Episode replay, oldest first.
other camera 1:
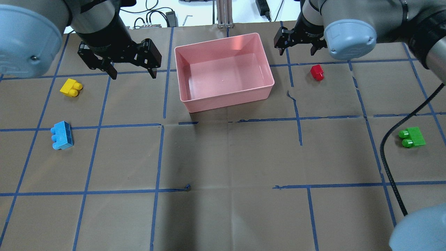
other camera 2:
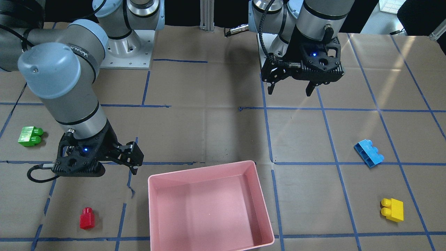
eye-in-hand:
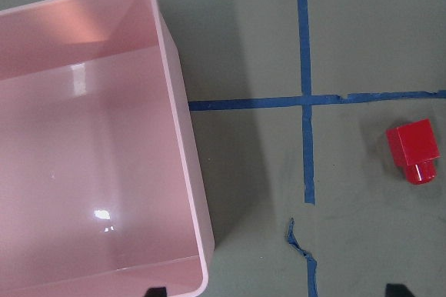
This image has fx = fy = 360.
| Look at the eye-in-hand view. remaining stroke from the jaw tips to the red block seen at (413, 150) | 171 millimeters. |
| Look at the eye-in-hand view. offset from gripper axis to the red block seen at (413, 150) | Right by 138 millimeters and up by 52 millimeters. |
